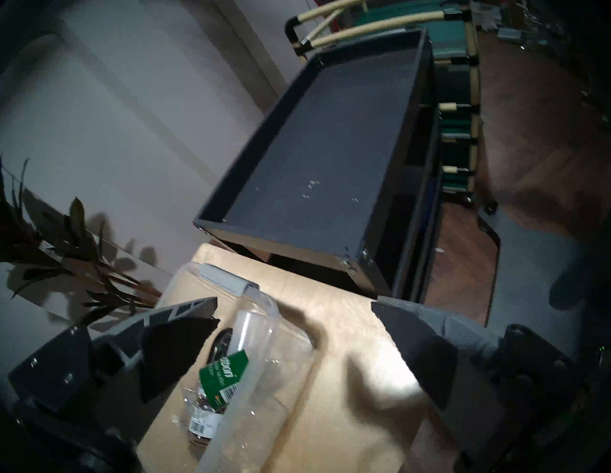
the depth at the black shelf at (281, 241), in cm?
Roughly 31.9 cm
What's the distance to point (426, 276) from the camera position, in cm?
Roughly 94.9 cm
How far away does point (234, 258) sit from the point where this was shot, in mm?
Roughly 538 mm
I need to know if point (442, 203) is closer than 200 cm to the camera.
Yes
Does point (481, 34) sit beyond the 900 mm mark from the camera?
Yes
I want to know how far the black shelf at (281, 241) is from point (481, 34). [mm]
Roughly 3103 mm
